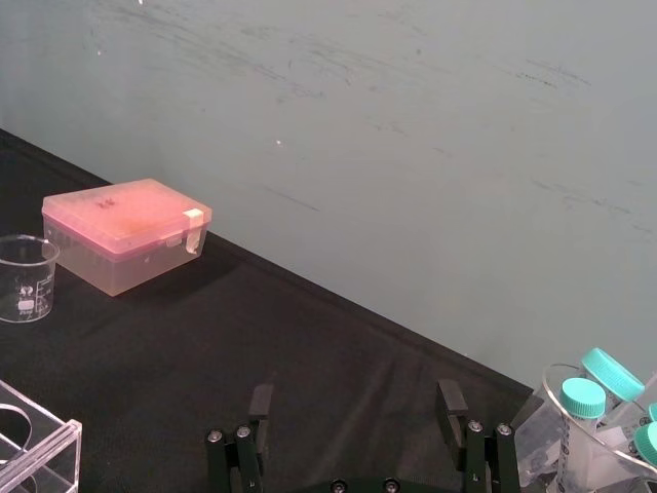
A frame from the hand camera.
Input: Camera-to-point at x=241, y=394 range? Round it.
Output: About 28 cm from the camera.
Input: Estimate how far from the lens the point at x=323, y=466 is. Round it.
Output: 26 cm, roughly.
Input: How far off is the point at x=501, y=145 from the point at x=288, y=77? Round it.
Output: 35 cm or so.
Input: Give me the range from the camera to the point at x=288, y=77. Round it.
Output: Roughly 66 cm.
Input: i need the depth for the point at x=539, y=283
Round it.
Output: It's about 63 cm away.
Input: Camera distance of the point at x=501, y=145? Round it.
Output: Roughly 59 cm.
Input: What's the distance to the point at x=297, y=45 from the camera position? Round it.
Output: The point at x=297, y=45 sits about 64 cm away.
